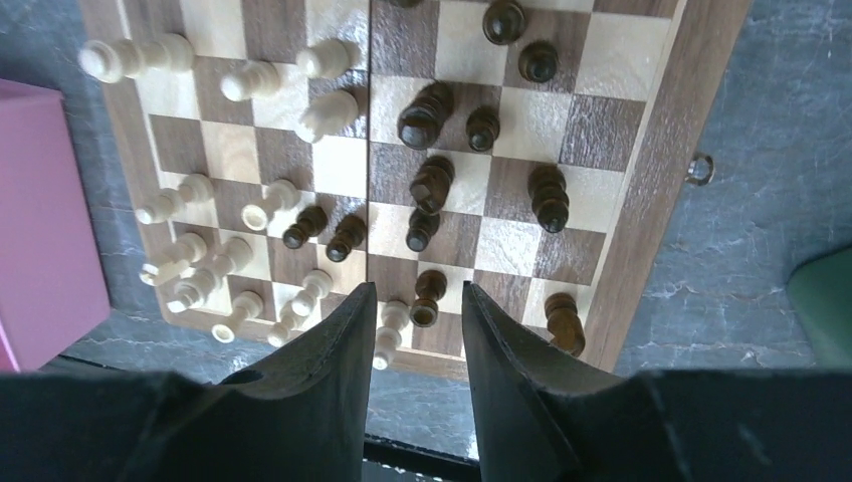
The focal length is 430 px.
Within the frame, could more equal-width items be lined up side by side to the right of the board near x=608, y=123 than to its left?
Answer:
no
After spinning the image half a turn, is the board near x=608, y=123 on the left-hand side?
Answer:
yes
